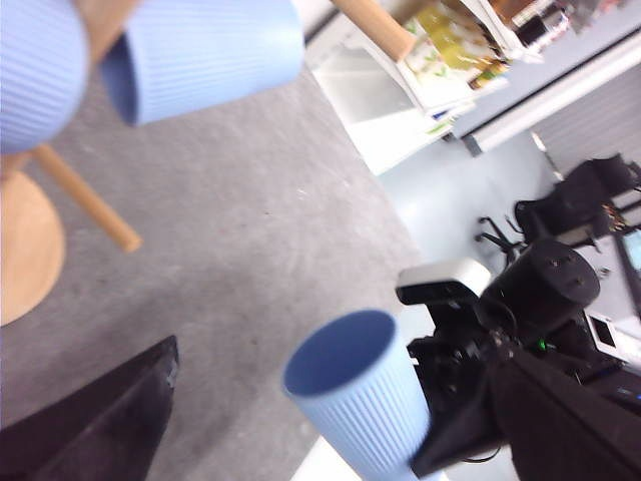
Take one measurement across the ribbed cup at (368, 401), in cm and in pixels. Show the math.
Actual size ≈ 5.8 cm
Edges: (313, 424), (417, 382)
Size in the image = √((417 − 313)² + (424 − 382)²) = 112 px
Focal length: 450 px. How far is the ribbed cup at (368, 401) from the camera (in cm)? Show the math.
Depth = focal length × actual size / size in the image = 450 × 5.8 / 112 = 23.3 cm
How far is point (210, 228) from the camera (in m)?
0.522
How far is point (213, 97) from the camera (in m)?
0.282
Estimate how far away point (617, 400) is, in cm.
26.6
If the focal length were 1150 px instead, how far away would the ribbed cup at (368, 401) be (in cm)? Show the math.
Depth = focal length × actual size / size in the image = 1150 × 5.8 / 112 = 59.6 cm
